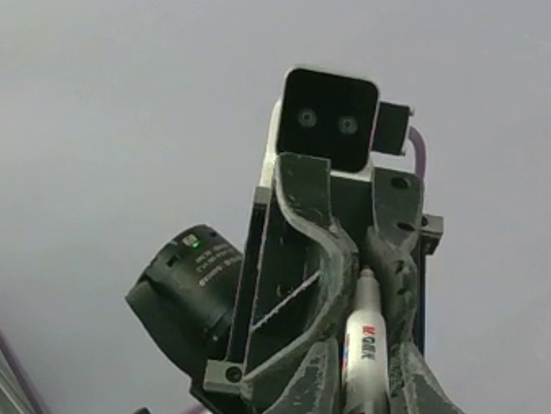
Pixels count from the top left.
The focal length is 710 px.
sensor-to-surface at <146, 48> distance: 78.6 cm
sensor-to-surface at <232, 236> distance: 78.0 cm
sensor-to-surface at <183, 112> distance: 78.3 cm
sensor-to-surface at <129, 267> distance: 79.7 cm
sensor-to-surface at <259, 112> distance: 77.3 cm
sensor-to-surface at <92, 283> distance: 80.1 cm
